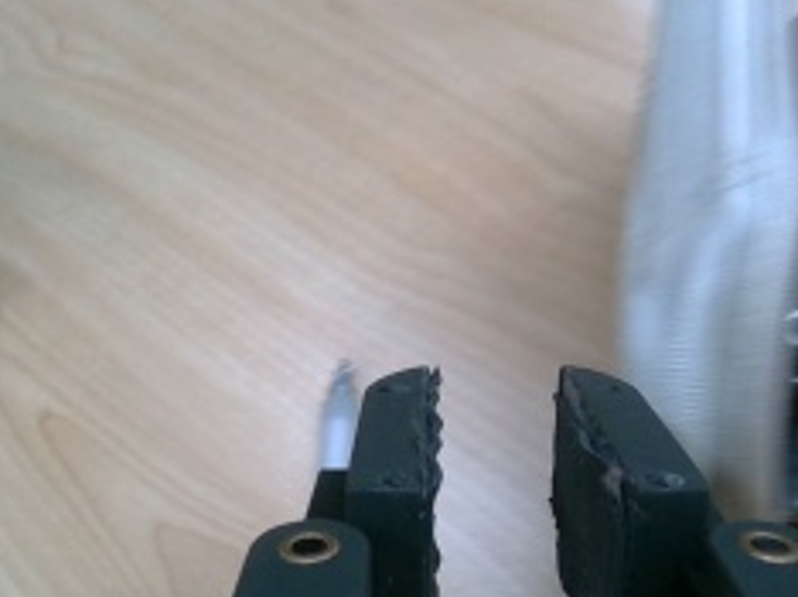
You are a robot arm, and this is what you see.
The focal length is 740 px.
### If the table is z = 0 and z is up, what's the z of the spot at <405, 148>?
0 millimeters

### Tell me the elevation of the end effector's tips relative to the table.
97 millimeters

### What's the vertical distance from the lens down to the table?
195 millimeters

